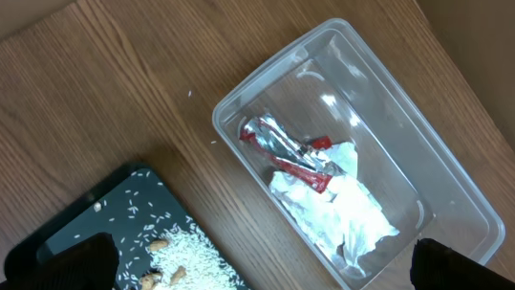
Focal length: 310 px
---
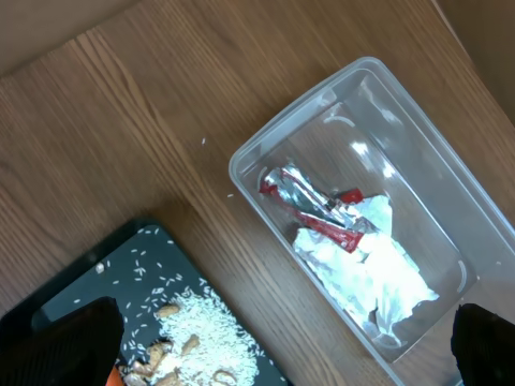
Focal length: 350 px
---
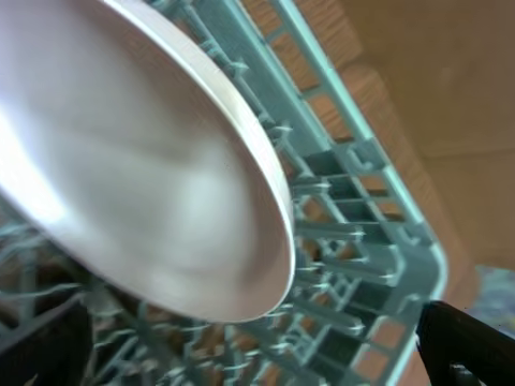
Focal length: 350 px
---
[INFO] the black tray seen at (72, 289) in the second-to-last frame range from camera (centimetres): 39.3
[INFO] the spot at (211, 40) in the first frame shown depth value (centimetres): 41.8
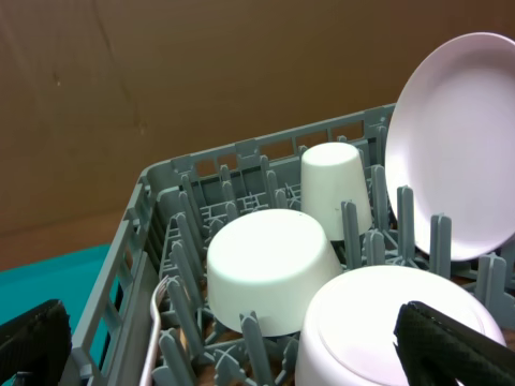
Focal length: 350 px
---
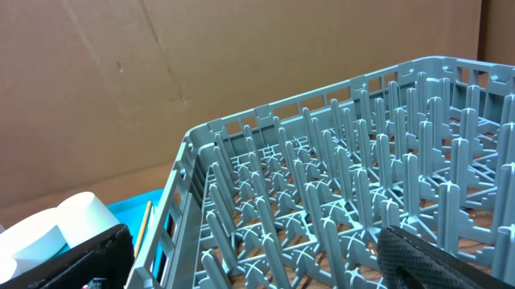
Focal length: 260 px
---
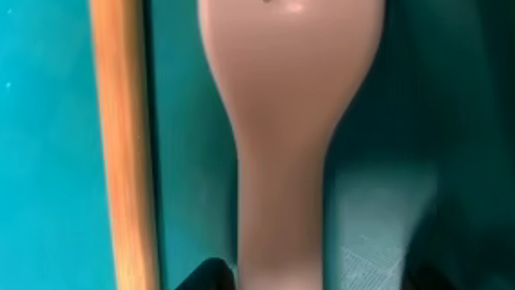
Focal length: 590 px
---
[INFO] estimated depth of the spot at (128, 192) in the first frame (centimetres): 38.9
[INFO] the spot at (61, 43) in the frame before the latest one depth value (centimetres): 52.5
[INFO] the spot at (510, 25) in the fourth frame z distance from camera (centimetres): 56.9
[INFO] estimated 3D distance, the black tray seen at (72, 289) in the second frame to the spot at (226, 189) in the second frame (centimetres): 19.8
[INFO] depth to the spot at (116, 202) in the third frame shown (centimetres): 19.3
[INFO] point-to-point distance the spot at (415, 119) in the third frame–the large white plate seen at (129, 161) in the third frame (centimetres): 38.1
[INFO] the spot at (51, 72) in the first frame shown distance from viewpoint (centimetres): 39.3
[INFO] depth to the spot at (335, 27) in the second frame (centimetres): 43.9
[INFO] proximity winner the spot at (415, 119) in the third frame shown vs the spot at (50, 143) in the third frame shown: spot at (50, 143) in the third frame shown
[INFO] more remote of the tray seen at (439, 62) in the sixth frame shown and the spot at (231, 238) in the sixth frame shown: spot at (231, 238) in the sixth frame shown
